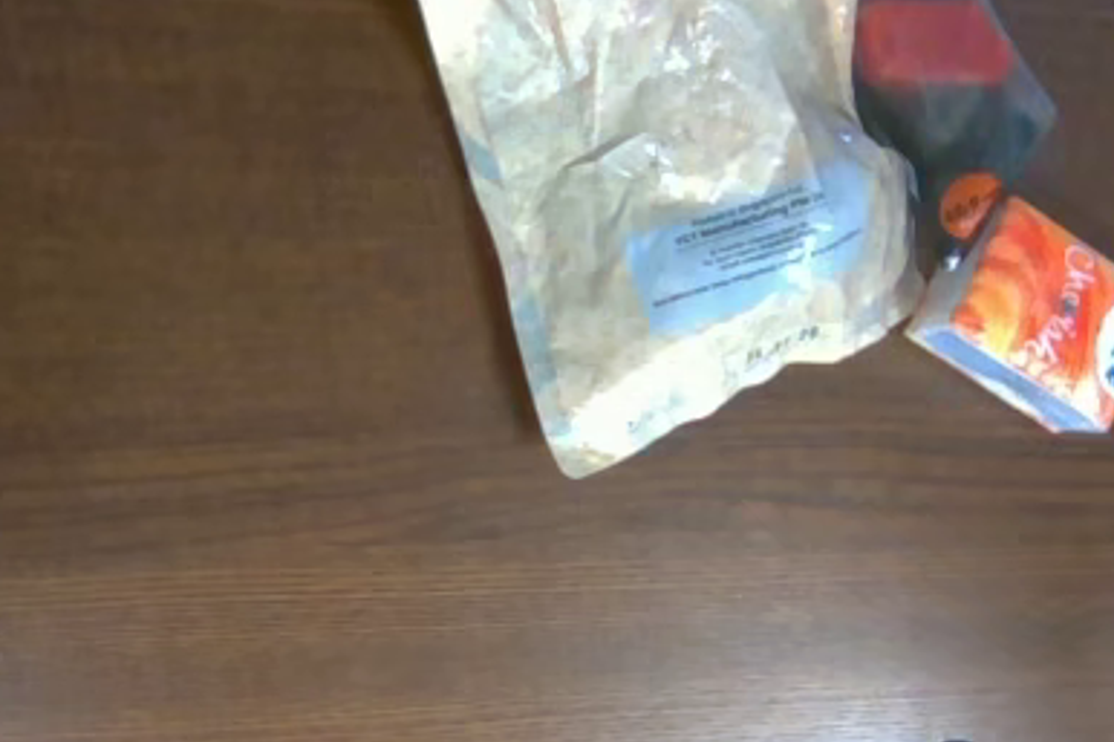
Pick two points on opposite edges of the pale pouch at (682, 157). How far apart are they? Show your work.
True span ~ 12.5 cm
Edges: (486, 214), (852, 108)
Span in pixels = sqrt((852 - 486)**2 + (214 - 108)**2) = 381 px
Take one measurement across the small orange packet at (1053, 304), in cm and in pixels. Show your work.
True span ~ 5.5 cm
Edges: (997, 391), (1090, 249)
Span in pixels = sqrt((1090 - 997)**2 + (391 - 249)**2) = 170 px
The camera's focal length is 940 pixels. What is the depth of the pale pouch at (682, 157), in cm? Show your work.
Depth = focal length * true span / span in pixels = 940 * 12.5 / 381 = 30.8 cm
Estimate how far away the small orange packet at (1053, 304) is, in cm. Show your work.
Depth = focal length * true span / span in pixels = 940 * 5.5 / 170 = 30.4 cm
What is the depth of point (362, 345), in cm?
30.4
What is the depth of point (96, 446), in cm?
29.2
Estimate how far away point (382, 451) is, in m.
0.31
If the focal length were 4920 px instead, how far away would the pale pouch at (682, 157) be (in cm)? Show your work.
Depth = focal length * true span / span in pixels = 4920 * 12.5 / 381 = 161.4 cm
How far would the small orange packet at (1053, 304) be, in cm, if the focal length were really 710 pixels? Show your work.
Depth = focal length * true span / span in pixels = 710 * 5.5 / 170 = 23.0 cm
